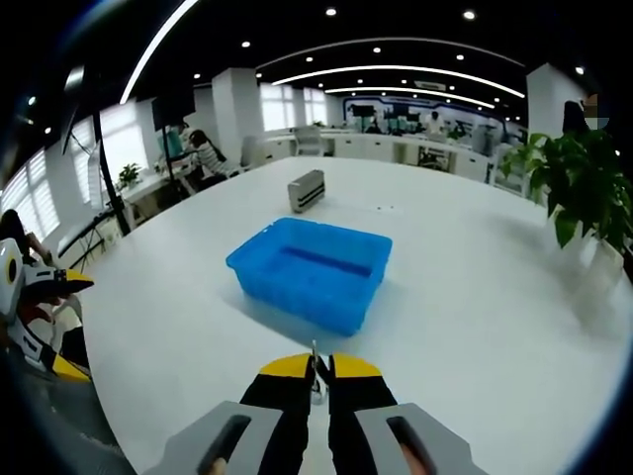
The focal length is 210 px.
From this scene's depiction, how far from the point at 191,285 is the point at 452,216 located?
53.2 cm

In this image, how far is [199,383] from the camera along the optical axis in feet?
0.501

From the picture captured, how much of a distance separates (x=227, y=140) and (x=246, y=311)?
4.392m

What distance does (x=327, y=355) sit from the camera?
18.2 centimetres

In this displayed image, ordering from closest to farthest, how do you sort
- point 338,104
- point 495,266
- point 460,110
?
point 495,266, point 460,110, point 338,104

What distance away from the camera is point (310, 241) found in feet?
0.989

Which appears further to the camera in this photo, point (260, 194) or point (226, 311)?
point (260, 194)

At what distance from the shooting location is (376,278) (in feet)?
0.623

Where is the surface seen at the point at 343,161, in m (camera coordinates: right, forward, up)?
(0.114, 0.892, 0.420)

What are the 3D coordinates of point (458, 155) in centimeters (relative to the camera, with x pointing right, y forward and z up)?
(159.8, 181.6, 111.7)

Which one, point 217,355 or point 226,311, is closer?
point 217,355

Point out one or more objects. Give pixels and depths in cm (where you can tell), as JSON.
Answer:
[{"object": "white tabletop", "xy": [475, 298], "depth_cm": 21.4}, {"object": "blue container", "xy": [309, 270], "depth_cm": 28.4}, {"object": "potted plant", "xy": [579, 182]}]

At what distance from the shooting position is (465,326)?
0.605 feet

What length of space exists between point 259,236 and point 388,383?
0.232m

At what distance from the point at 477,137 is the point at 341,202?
120.11 inches

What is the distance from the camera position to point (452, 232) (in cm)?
34.6

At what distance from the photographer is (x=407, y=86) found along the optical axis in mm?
3967

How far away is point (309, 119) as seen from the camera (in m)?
5.468
